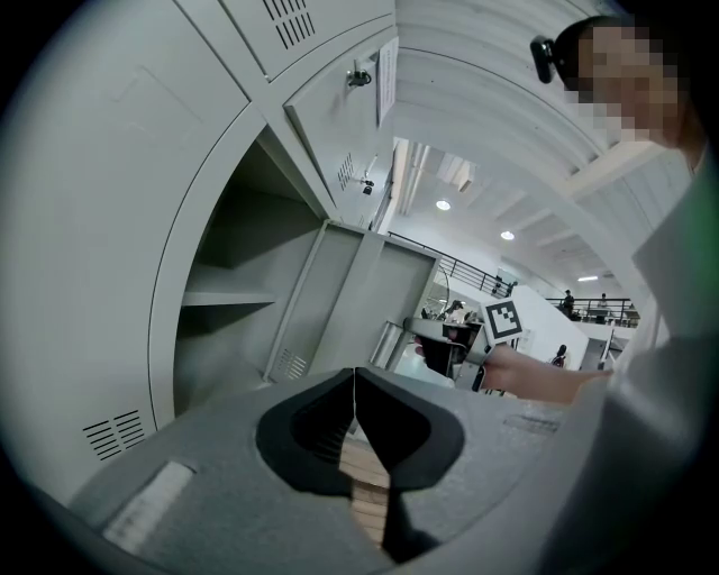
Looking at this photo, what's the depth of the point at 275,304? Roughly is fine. Roughly 39 cm.
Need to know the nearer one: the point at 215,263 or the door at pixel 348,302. The door at pixel 348,302.
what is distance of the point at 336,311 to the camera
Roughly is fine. Roughly 35 cm.
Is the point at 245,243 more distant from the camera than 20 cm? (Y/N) Y.
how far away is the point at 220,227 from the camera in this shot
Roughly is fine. Roughly 42 cm.
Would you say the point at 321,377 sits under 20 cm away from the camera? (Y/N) Y.
